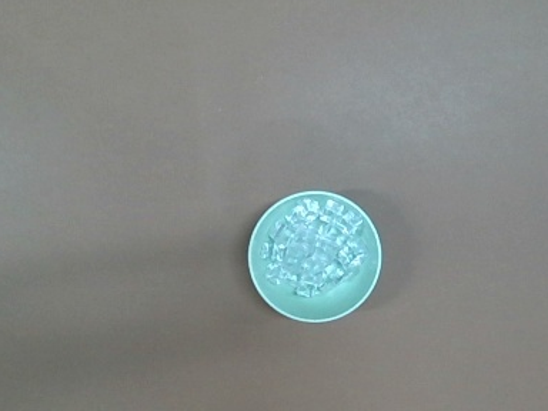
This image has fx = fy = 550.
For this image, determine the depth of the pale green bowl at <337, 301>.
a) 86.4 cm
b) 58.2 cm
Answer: b
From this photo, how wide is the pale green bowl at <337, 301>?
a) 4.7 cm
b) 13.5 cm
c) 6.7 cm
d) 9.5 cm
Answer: b
